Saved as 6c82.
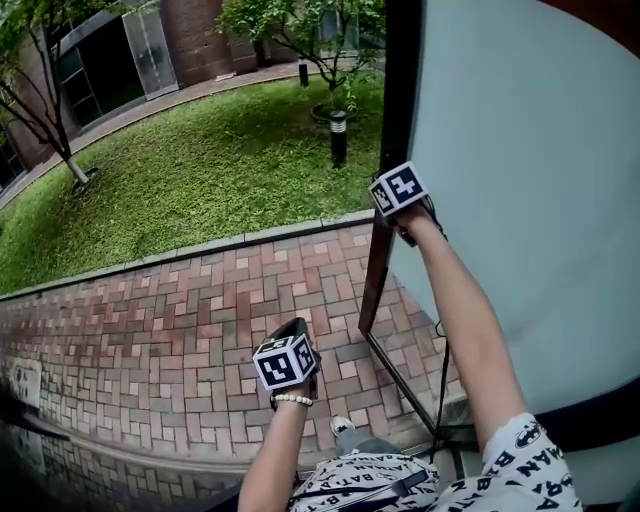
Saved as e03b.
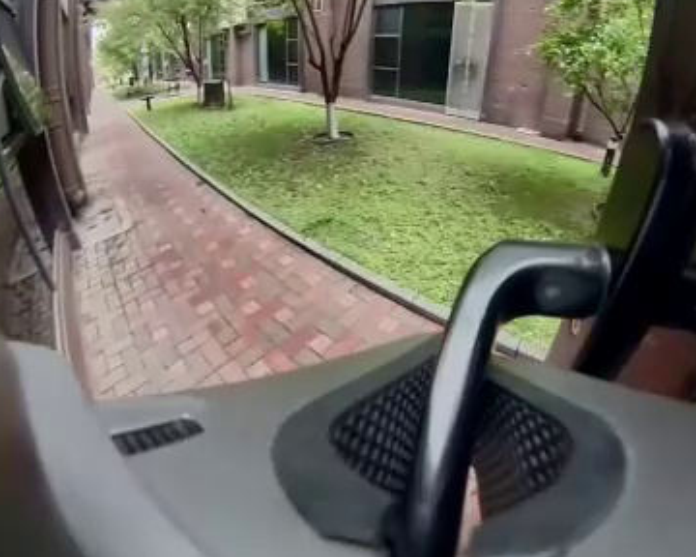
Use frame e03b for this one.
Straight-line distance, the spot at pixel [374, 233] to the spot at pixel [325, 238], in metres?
0.35 m
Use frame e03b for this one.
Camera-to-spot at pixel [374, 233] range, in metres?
2.18 m
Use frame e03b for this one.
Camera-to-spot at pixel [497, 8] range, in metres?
3.49 m
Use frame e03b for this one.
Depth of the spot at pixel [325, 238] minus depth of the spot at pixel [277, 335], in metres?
0.59 m
